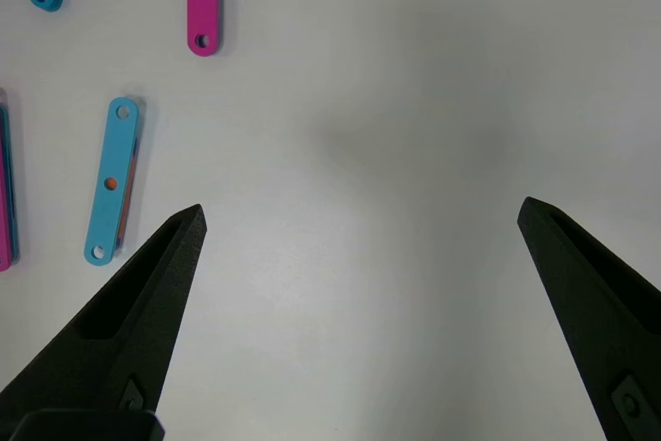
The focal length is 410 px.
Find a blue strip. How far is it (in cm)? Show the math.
Location: (109, 206)
Opposite edges: (98, 265), (127, 98)
Apparent size = √((127 − 98)² + (265 − 98)²) = 169 px
True size ≈ 11.8 cm
Depth = focal length × true size ÷ apparent size = 410 × 11.8 ÷ 169 = 28.6 cm
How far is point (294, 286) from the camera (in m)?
0.303
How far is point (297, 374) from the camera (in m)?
0.313
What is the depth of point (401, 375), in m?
0.310
